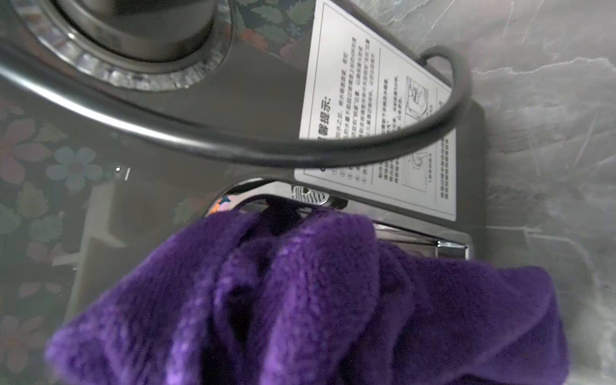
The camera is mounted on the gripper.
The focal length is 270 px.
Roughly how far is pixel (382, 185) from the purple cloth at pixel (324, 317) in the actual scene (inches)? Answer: 3.2
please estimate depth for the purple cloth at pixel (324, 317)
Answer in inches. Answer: 2.1
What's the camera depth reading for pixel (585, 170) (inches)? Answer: 6.2
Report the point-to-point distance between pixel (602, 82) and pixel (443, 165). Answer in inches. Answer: 4.3
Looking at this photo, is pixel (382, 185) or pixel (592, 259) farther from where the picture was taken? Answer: pixel (592, 259)
